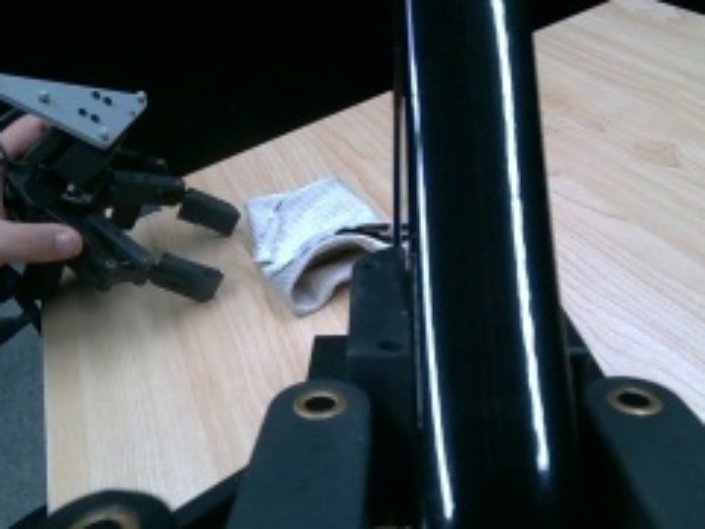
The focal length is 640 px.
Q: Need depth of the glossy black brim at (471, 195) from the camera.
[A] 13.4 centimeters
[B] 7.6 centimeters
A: B
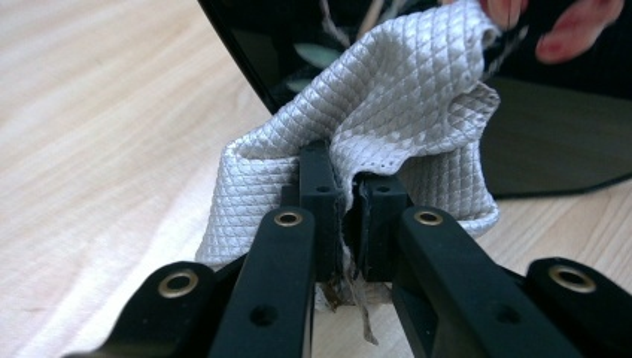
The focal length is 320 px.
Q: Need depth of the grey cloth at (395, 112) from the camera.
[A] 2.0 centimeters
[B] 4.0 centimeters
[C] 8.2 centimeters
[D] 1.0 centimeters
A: C
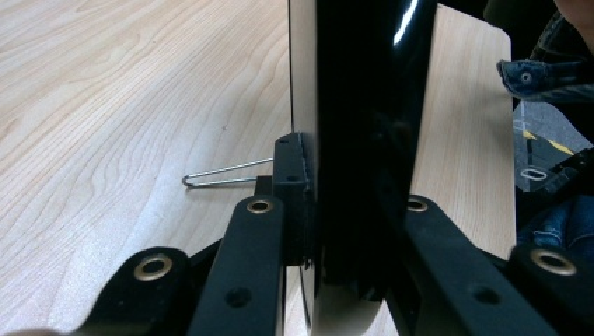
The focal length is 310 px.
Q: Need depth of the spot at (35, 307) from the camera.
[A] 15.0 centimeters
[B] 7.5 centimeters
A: A
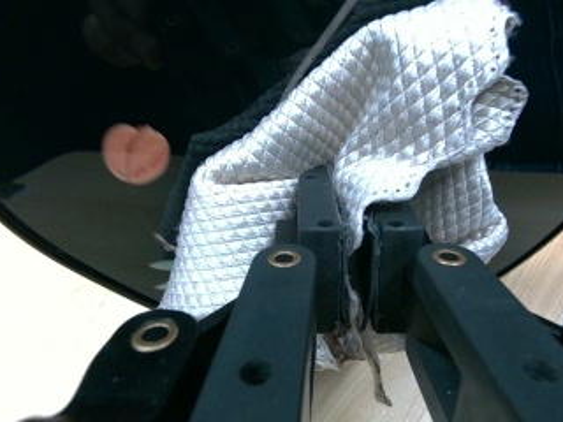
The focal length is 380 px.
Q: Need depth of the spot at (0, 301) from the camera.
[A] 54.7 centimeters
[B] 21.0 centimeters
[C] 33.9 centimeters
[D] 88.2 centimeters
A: B
